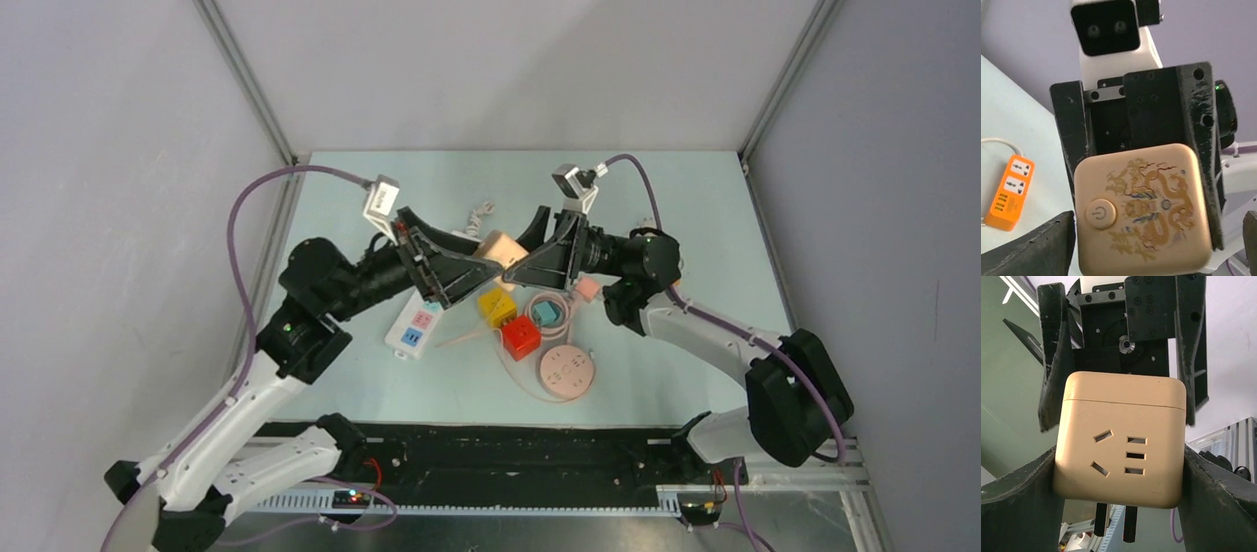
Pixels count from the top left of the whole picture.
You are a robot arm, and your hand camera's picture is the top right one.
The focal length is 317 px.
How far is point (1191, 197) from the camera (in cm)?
12.9
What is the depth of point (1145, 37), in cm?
22.3
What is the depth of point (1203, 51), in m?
0.708
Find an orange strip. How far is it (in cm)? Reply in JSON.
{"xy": [1011, 192], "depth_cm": 56.5}
